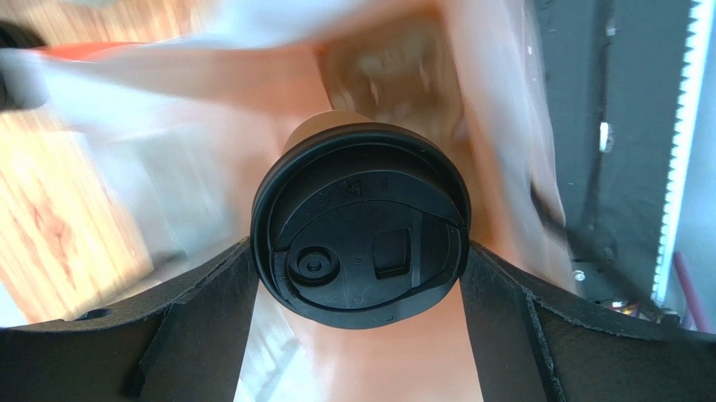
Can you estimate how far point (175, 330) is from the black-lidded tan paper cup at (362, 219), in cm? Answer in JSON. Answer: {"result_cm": 6.6}
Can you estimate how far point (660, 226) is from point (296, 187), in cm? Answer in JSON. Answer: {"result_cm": 37.0}
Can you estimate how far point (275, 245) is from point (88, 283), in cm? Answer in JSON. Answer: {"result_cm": 54.1}
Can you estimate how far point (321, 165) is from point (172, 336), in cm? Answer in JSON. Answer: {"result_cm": 6.8}
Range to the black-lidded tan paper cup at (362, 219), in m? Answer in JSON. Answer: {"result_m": 0.126}
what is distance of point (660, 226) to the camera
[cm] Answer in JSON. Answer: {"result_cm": 33.7}
